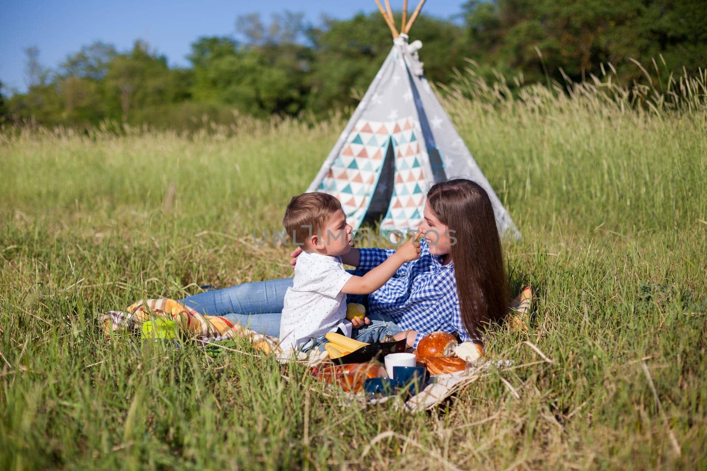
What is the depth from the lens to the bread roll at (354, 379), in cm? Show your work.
Edge pixels: (315, 376), (386, 371)
Real size across the view ≈ 27.4 cm
Size in the image = √((386 - 315)² + (376 - 371)²) = 71 px
Focal length ≈ 530 px
Distance from the camera = focal length × real size / size in the image = 530 × 27.4 / 71 = 204.5 cm
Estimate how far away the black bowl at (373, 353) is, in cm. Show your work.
Edge pixels: (332, 359), (406, 349)
Real size across the view ≈ 31.1 cm
Size in the image = √((406 - 332)² + (359 - 349)²) = 75 px
Distance from the camera = focal length × real size / size in the image = 530 × 31.1 / 75 = 219.8 cm
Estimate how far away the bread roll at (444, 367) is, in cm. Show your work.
Edge pixels: (418, 363), (466, 363)
Real size across the view ≈ 20.1 cm
Size in the image = 466 - 418 = 48 px
Distance from the camera = focal length × real size / size in the image = 530 × 20.1 / 48 = 221.9 cm
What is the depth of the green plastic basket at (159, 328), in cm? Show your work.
Edge pixels: (141, 328), (177, 329)
Real size across the view ≈ 15.9 cm
Size in the image = √((177 - 141)² + (329 - 328)²) = 36 px
Distance from the camera = focal length × real size / size in the image = 530 × 15.9 / 36 = 234.1 cm
